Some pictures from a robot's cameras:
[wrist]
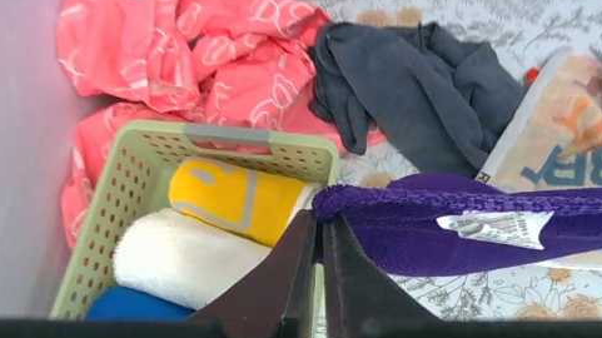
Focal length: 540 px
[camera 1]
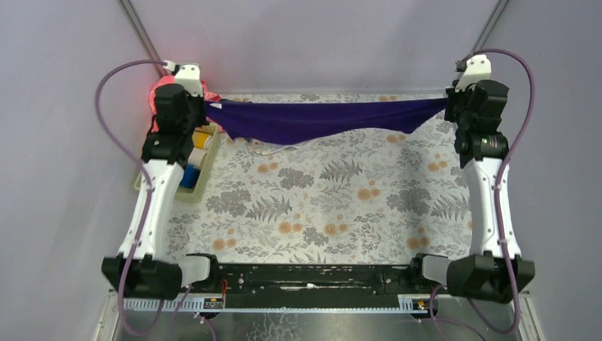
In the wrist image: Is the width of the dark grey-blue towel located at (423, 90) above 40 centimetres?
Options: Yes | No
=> No
